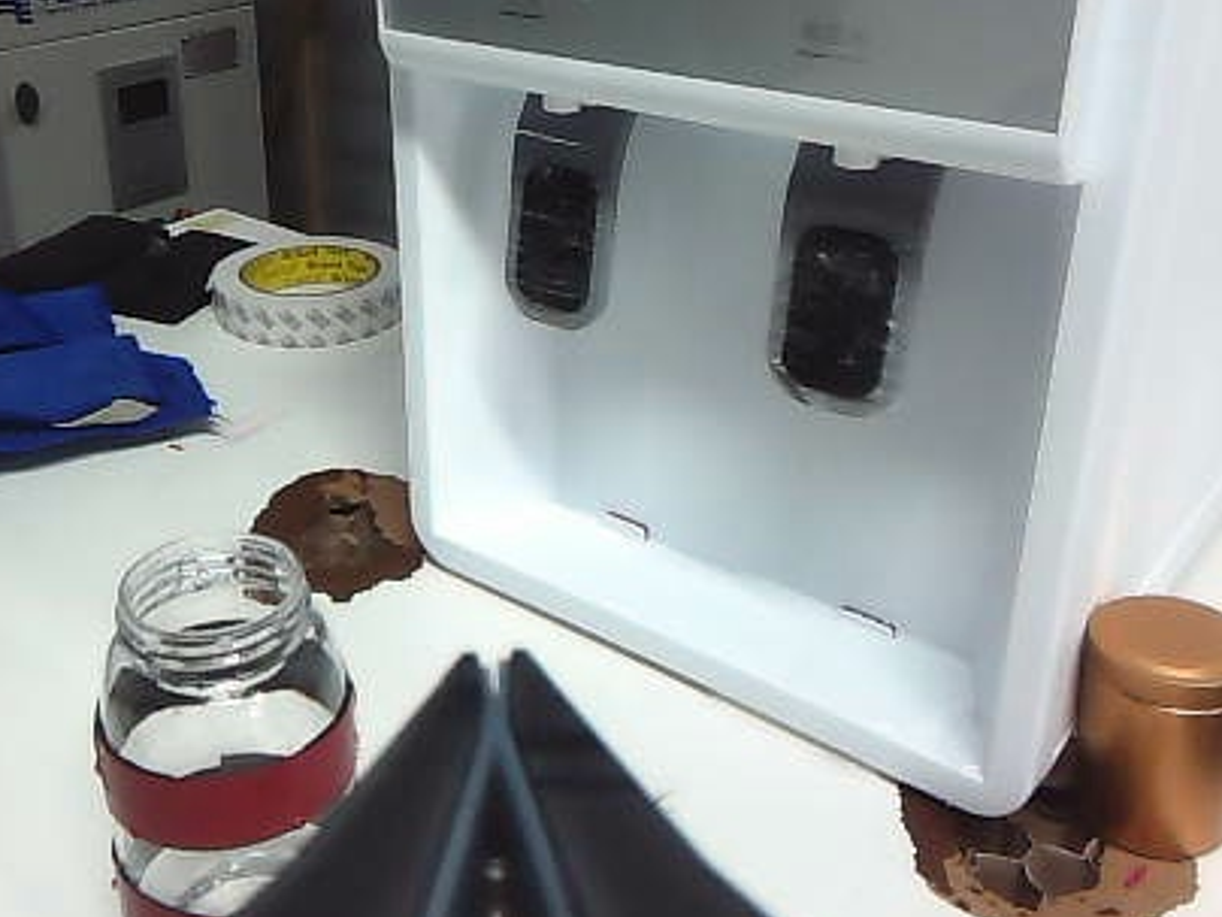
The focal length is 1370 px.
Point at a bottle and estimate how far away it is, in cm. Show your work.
Location: (225, 730)
Edges: (97, 758), (356, 739)
Apparent span = sqrt((356 - 97)^2 + (758 - 739)^2) = 260 px
Real span ≈ 6.0 cm
Depth = focal length * real span / apparent span = 1370 * 6.0 / 260 = 31.6 cm
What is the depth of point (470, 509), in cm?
53.3
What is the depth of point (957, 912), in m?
0.380
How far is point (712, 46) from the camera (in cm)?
36.4
